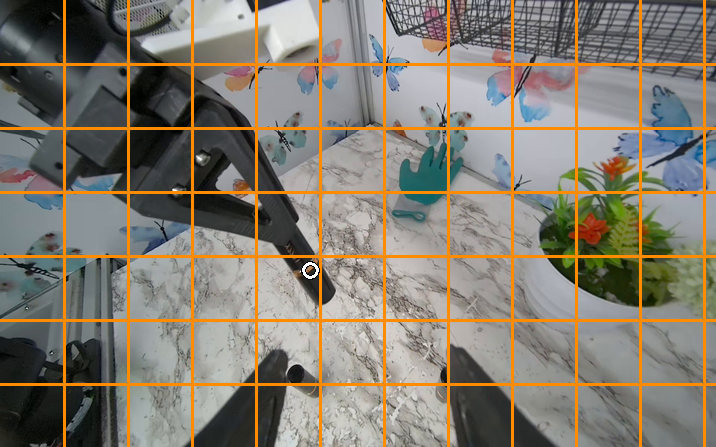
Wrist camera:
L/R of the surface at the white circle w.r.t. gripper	left
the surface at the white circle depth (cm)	16.8
